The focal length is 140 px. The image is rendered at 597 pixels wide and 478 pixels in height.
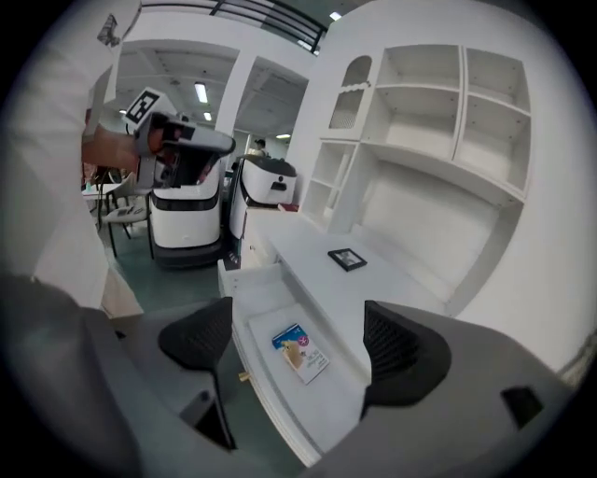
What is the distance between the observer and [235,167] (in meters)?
1.342

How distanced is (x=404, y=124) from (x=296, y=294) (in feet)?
3.398

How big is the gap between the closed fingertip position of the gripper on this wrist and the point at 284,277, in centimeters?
45.4

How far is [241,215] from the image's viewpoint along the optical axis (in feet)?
4.179

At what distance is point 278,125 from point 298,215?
16.383 ft

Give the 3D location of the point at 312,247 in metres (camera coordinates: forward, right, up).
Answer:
(0.586, 0.060, -0.057)

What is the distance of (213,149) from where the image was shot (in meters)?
0.163

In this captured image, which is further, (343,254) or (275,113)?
(275,113)

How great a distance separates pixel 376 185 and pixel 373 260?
482mm

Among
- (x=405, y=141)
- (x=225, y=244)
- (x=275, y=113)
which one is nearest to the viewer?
(x=405, y=141)

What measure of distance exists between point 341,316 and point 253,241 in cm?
54.2

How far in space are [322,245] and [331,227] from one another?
18.0cm

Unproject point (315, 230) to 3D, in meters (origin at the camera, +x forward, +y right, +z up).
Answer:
(0.779, 0.101, 0.024)

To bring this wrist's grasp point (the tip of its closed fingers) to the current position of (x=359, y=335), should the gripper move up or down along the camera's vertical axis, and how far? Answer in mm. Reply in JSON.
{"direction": "down", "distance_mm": 183}

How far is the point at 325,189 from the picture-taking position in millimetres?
972

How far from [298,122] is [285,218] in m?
1.551

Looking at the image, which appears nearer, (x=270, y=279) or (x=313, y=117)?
(x=270, y=279)

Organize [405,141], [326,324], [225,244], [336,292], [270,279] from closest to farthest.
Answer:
1. [326,324]
2. [336,292]
3. [270,279]
4. [405,141]
5. [225,244]

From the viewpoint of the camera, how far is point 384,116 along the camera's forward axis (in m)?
0.561

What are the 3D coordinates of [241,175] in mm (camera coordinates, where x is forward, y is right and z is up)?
(1234, -540, 567)

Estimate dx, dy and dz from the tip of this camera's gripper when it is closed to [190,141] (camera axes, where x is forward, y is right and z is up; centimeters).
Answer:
(3.4, -13.6, 17.8)

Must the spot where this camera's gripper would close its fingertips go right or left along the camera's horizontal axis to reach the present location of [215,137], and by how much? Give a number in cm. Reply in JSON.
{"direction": "left", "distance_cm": 10.7}

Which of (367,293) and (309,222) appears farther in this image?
(309,222)

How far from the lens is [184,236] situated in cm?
95.3

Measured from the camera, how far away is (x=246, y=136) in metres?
5.739

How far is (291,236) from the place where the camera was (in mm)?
627

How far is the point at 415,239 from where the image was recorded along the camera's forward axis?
61.1 centimetres
